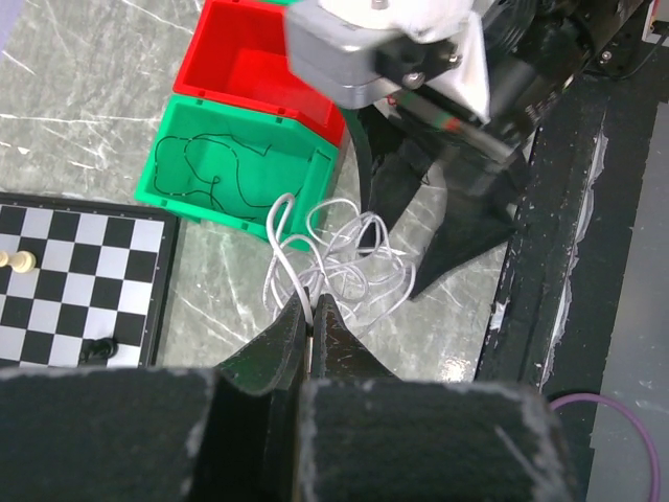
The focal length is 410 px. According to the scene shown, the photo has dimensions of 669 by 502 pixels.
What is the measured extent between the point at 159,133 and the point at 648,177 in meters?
0.523

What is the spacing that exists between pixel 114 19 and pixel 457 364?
24.25 inches

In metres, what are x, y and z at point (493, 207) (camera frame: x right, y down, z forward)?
(0.081, -0.023, 0.204)

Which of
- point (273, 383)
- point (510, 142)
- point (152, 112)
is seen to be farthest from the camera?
point (152, 112)

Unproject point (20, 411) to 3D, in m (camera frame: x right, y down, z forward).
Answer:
(-0.025, 0.013, 0.032)

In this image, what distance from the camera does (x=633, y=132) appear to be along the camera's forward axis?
443 millimetres

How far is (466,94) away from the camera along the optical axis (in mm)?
164

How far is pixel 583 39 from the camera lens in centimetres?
18.9

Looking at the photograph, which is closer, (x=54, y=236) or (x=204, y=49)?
(x=204, y=49)

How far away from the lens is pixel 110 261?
469 mm

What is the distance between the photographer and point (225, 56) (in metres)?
0.483

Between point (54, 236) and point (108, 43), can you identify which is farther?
point (108, 43)

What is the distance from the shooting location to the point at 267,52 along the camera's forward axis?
0.504 meters

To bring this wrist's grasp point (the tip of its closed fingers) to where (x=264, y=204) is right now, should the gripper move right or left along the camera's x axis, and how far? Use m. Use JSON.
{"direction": "left", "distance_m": 0.073}

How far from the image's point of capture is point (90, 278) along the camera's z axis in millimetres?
468

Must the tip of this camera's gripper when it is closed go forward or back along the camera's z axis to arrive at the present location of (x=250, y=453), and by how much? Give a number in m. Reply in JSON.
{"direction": "back", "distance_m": 0.095}

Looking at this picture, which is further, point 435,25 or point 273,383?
point 435,25

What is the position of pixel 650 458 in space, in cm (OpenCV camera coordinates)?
(30.8, 19.9, 39.4)

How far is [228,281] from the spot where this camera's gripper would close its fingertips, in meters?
0.343

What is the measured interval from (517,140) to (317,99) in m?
0.359

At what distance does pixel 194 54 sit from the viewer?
0.433 m

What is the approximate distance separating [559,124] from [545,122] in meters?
0.016

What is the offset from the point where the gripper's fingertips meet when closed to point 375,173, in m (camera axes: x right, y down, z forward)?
(0.030, -0.064, 0.084)

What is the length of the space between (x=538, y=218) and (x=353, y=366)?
1.402ft

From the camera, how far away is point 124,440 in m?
0.031

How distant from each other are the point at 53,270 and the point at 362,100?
1.580ft

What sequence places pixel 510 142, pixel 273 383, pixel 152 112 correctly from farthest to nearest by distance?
pixel 152 112
pixel 510 142
pixel 273 383
